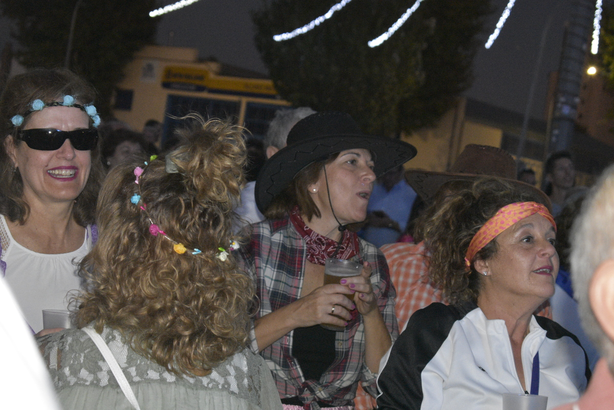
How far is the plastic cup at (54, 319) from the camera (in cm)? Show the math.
Endpoints: (42, 319), (70, 319)
Physical size ≈ 11.4 cm
Apparent size = 70 - 42 = 28 px
Focal length ≈ 550 px
Distance from the camera = focal length × physical size / apparent size = 550 × 11.4 / 28 = 223.9 cm
